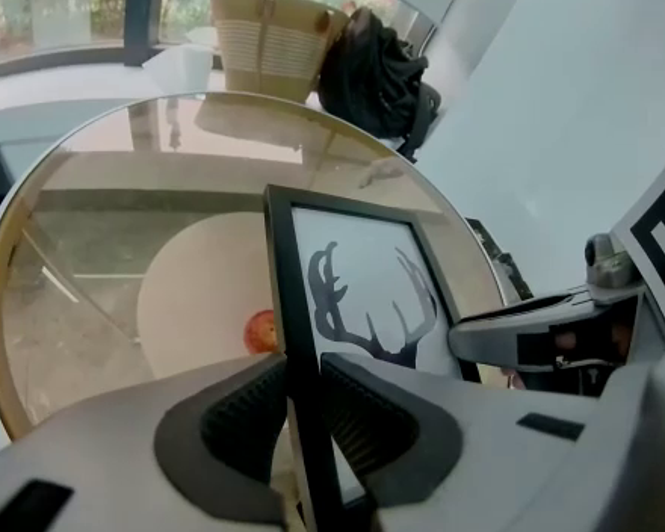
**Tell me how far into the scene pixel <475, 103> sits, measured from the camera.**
60.5 cm

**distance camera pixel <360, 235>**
16.3 cm

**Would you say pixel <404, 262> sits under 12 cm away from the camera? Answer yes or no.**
no

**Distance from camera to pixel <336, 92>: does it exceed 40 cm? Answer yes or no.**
yes

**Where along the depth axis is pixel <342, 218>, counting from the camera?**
16.0 cm

